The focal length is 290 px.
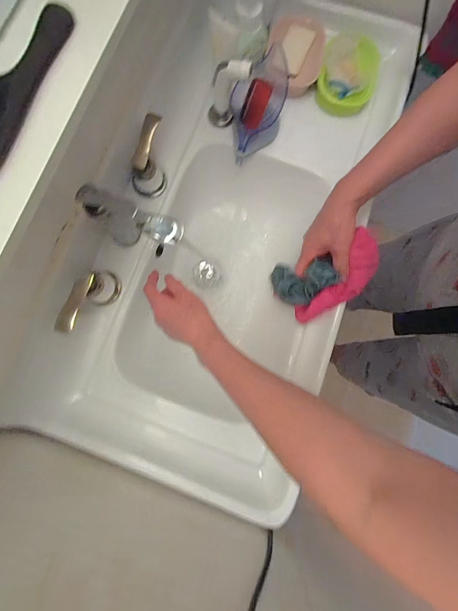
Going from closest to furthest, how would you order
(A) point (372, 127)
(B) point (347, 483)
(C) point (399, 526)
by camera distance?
(C) point (399, 526) → (B) point (347, 483) → (A) point (372, 127)

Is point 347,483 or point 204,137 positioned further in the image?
point 204,137

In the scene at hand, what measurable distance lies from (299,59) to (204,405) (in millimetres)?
713

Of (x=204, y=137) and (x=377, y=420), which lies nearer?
(x=204, y=137)

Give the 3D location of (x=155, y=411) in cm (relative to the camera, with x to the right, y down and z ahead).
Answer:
(-12.6, 17.0, 51.0)

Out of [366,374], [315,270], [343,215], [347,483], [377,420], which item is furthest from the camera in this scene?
[377,420]

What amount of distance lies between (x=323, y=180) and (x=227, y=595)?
63.1 centimetres

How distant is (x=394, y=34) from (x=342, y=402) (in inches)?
35.04

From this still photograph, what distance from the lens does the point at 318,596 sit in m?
0.394

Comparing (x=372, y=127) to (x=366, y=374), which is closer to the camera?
(x=372, y=127)

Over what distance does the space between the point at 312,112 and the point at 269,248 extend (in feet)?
0.915

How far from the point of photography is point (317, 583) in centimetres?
40.8

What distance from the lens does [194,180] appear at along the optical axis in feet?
1.886

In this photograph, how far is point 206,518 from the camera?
1.472 ft

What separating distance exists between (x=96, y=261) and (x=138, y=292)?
0.092 m

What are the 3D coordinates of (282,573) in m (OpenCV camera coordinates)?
(0.062, 0.316, 0.401)

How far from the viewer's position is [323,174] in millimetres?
552

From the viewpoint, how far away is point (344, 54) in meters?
0.485

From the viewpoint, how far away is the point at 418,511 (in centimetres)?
21.6

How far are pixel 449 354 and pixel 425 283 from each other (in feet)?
0.344

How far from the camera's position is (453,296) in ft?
1.170

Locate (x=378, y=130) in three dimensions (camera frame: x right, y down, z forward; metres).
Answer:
(0.276, -0.331, 0.510)

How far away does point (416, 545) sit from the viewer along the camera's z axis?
20.5cm
